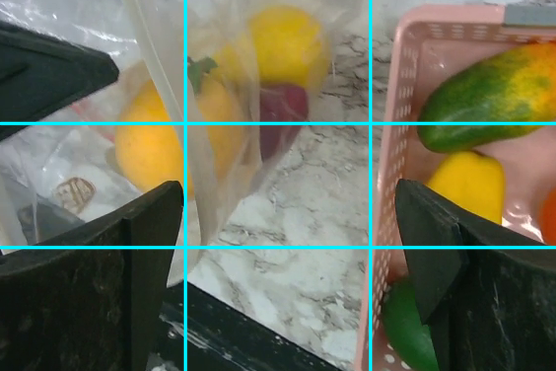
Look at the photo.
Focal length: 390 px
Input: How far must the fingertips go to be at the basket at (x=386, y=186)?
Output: About 15.4 centimeters
